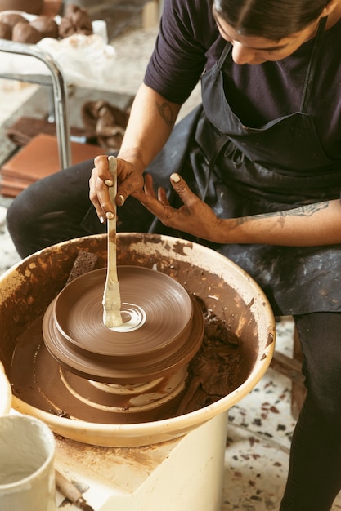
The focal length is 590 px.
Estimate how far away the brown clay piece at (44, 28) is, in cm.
271.1
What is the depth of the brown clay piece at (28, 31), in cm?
264.6
